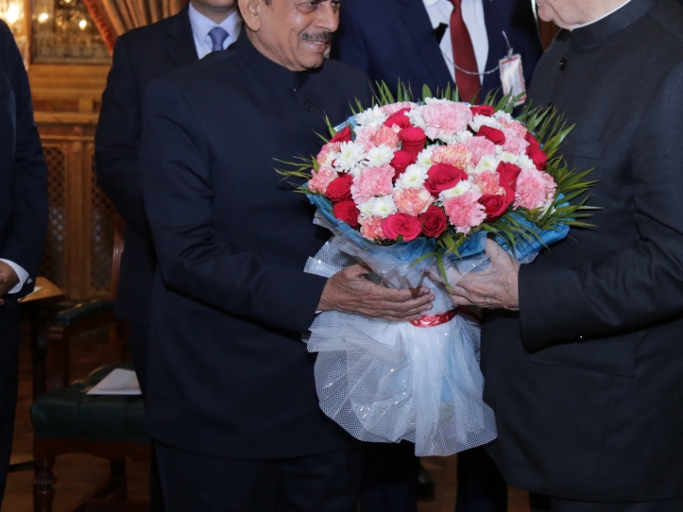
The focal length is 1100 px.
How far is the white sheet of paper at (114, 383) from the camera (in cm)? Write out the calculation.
Edge pixels: (87, 391), (141, 391)
Physical size ≈ 17.7 cm
Size in pixels = 141 - 87 = 54 px
Distance = focal length × physical size / size in pixels = 1100 × 17.7 / 54 = 360.6 cm
